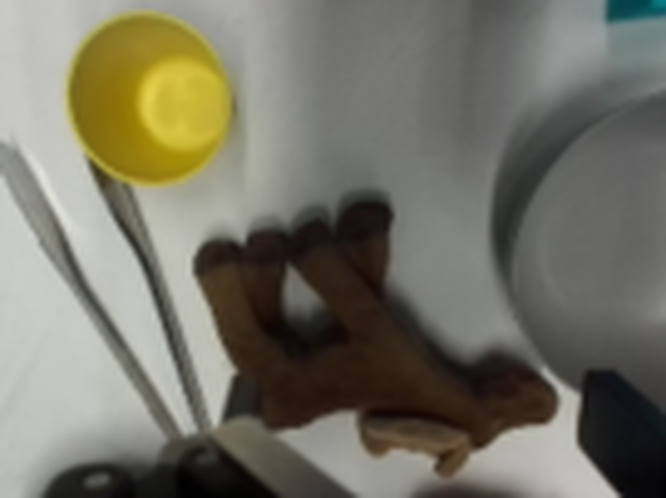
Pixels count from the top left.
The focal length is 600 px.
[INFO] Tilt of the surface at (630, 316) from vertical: 81°
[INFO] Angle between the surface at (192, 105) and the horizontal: 2°
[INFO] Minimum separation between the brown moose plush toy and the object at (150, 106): 4.3 cm
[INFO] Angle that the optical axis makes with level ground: 81°
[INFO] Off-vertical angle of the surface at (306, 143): 90°
